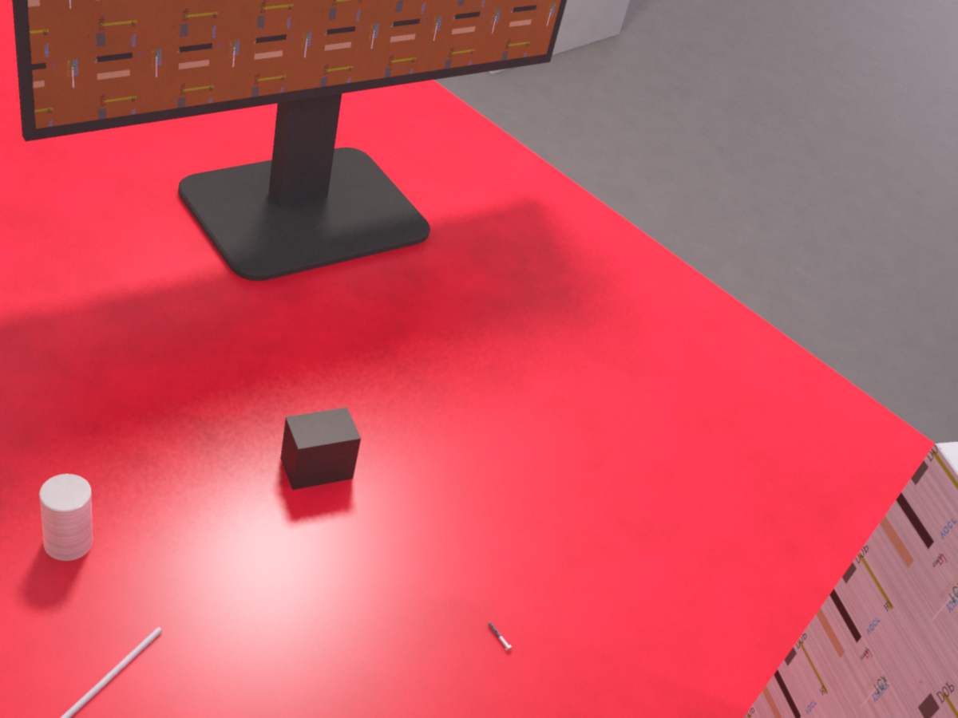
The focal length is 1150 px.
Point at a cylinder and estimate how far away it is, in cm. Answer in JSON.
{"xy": [66, 517], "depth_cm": 79.1}
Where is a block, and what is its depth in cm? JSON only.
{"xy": [319, 447], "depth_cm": 88.9}
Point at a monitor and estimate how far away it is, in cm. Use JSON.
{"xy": [261, 65], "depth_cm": 102.0}
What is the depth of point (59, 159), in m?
1.159
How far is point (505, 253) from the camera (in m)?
1.198
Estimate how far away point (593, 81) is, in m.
3.245
